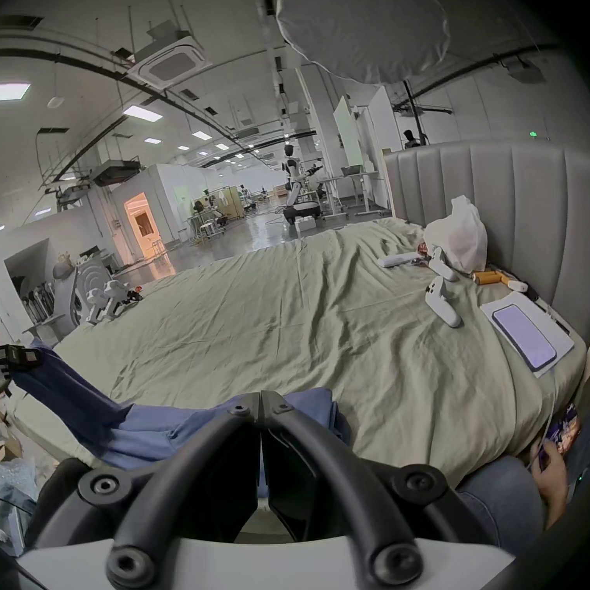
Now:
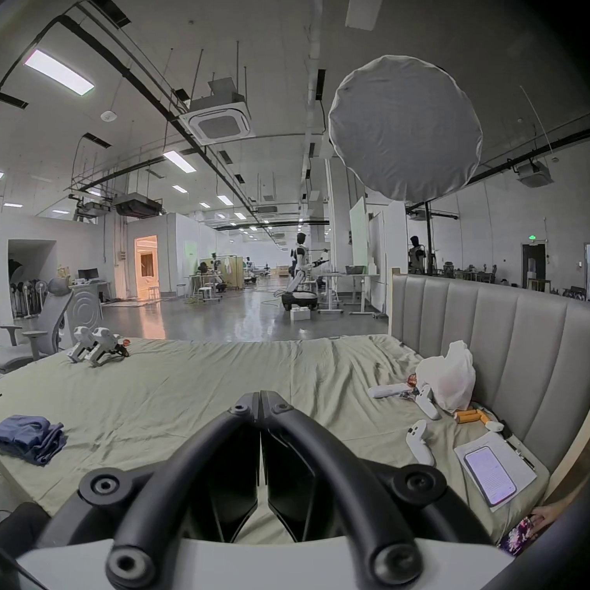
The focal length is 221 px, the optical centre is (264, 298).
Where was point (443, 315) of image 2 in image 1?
[441, 181]
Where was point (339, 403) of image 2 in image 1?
[349, 277]
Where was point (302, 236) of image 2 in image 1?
[289, 147]
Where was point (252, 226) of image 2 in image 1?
[238, 154]
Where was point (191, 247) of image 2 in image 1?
[181, 191]
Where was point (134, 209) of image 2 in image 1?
[113, 176]
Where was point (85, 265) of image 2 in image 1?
[84, 247]
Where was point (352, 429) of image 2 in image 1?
[366, 297]
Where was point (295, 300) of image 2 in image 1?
[297, 212]
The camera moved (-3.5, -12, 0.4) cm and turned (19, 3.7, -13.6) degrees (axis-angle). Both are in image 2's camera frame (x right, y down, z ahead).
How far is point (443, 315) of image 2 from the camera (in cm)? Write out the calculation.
Same point in image 1: (441, 181)
Lens distortion: too large to triangulate
Depth by eye ~ 63.4 cm
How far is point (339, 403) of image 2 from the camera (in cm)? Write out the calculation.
Same point in image 1: (349, 277)
Lens distortion: too large to triangulate
Depth by eye ~ 58.6 cm
